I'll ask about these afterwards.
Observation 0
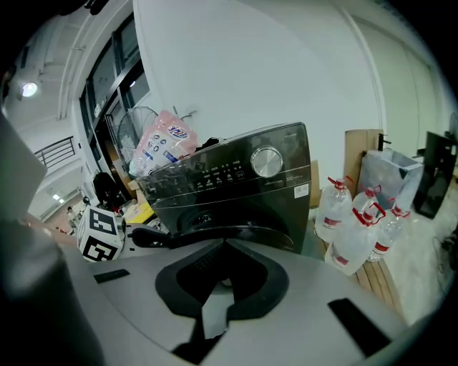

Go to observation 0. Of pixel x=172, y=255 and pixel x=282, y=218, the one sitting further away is pixel x=282, y=218.
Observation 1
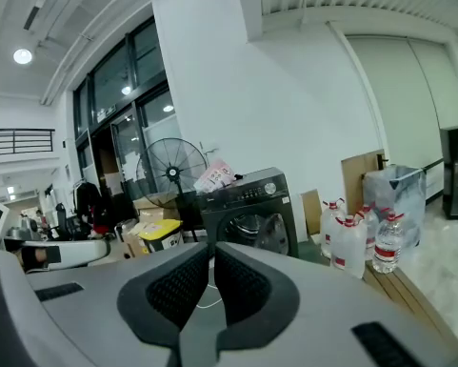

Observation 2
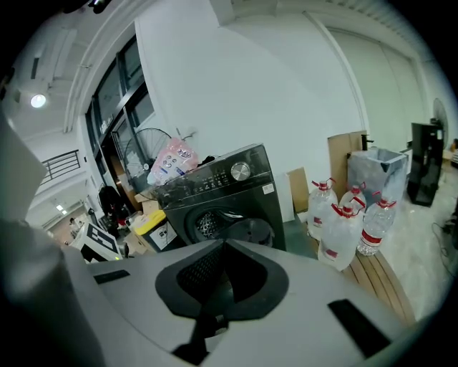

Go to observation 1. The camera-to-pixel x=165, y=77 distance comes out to 176.2 cm.
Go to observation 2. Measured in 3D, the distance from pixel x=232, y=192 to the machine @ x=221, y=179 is 6.5 cm.
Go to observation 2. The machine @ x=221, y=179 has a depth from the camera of 39.4 cm.
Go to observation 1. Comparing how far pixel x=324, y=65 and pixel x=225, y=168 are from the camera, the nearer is pixel x=225, y=168.
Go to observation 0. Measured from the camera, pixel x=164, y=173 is 29.1 cm away.
